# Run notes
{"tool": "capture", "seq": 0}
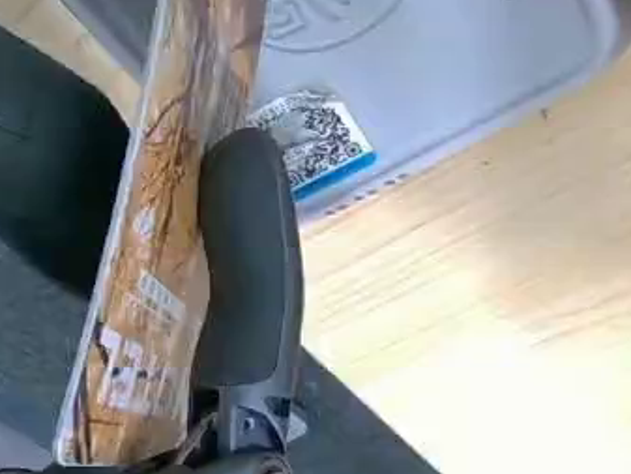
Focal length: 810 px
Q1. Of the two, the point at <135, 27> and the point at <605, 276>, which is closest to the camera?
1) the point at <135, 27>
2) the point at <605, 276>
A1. 1

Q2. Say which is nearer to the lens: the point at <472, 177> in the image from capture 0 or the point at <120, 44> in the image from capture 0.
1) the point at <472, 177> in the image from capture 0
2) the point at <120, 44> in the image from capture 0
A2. 2

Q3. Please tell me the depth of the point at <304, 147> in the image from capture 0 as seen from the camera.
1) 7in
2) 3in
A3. 1

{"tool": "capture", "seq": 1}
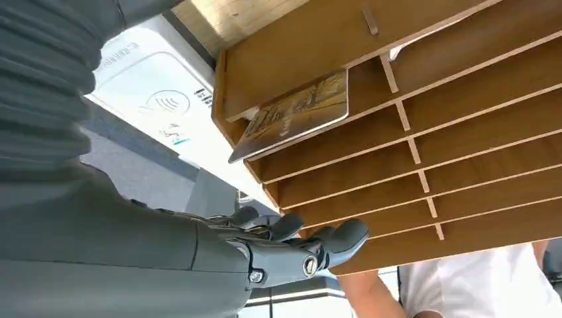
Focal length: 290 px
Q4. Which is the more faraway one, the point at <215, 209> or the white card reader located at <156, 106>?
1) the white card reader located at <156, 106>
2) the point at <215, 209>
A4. 2

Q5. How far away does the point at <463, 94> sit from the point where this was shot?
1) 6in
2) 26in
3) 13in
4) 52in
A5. 1

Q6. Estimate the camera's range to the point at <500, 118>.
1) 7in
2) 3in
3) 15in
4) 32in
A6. 1

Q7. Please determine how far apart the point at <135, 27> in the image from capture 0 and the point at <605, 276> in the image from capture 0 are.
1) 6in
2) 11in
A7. 1

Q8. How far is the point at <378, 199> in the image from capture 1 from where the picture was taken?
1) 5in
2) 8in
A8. 2

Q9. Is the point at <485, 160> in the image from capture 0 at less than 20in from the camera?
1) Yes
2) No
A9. 1

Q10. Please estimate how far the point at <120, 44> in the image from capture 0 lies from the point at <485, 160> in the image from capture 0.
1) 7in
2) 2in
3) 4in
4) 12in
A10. 3

